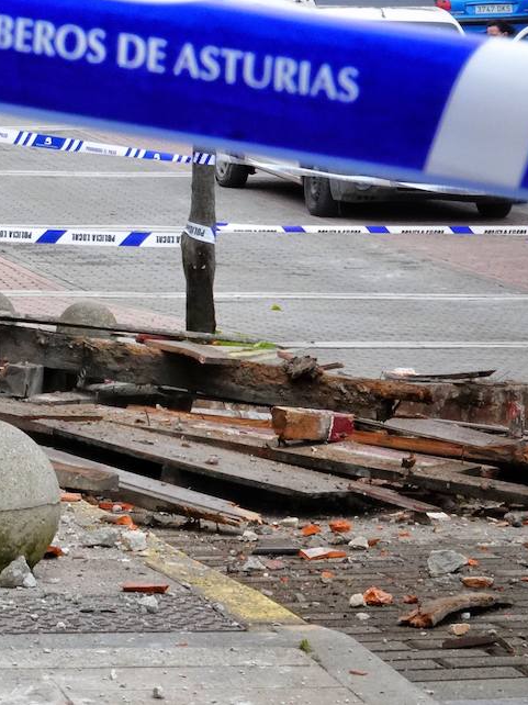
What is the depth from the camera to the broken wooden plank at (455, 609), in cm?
1235.9
